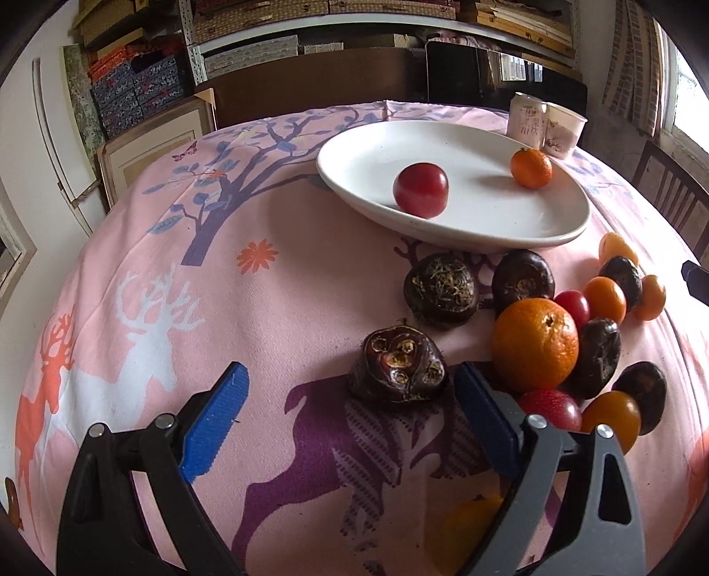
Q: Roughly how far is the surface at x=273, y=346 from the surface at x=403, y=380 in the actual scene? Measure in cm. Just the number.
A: 7.3
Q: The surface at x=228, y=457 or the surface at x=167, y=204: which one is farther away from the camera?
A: surface at x=167, y=204
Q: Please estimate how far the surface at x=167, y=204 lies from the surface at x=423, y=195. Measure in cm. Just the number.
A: 29.1
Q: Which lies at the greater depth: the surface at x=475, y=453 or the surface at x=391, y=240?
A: surface at x=391, y=240
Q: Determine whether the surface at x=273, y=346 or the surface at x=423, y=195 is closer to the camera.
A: surface at x=273, y=346
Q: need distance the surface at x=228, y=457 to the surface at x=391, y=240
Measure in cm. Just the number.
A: 16.8
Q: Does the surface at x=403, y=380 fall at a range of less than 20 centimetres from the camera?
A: yep
